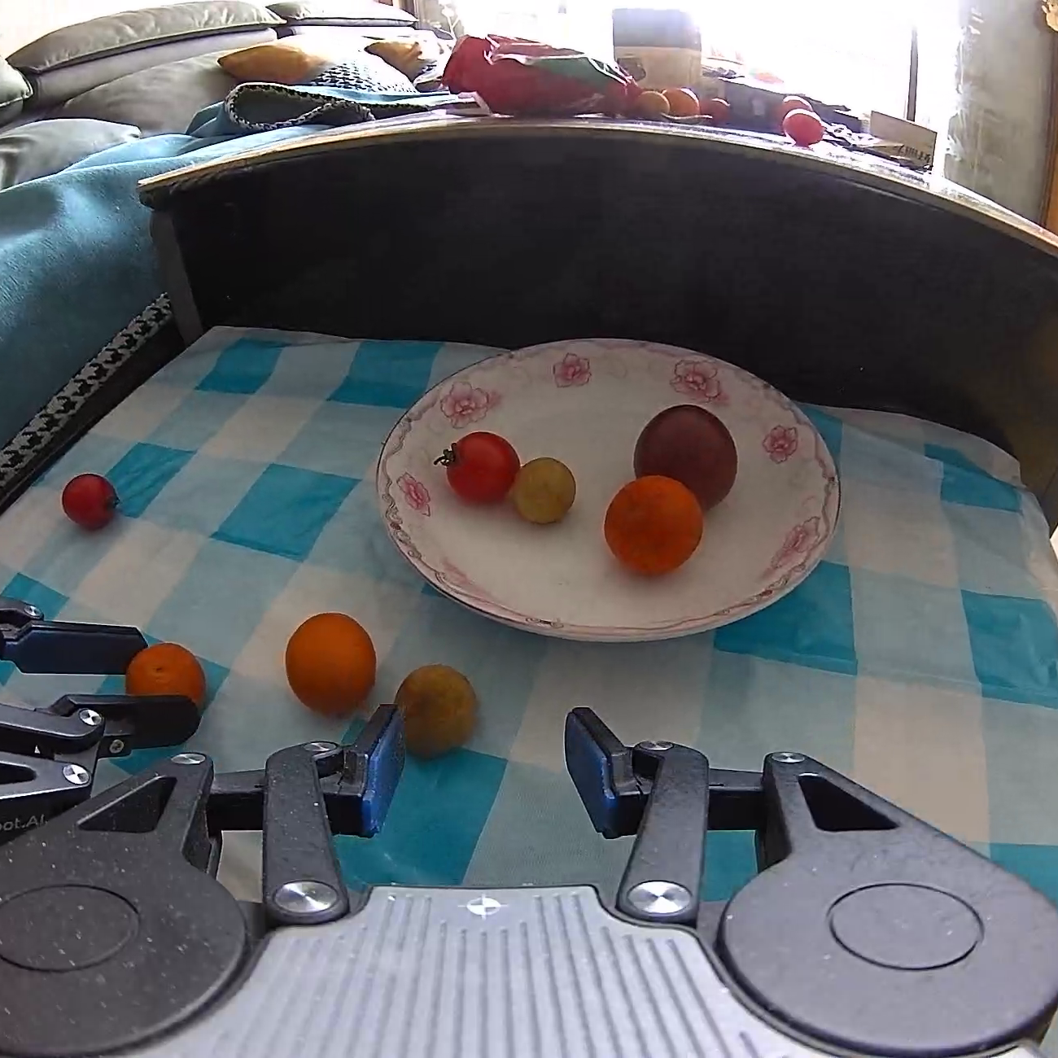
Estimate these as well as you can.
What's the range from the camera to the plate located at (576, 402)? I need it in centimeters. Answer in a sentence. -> The plate located at (576, 402) has a depth from the camera of 27.7 cm.
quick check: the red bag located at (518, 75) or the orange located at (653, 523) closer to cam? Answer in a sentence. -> Of the red bag located at (518, 75) and the orange located at (653, 523), the one in front from the camera's view is the orange.
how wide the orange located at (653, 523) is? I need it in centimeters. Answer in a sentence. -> To grasp the orange located at (653, 523), the gripper must open about 3.2 cm.
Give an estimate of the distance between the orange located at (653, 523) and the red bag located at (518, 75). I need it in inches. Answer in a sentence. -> From the orange located at (653, 523) to the red bag located at (518, 75) it is 10.9 in.
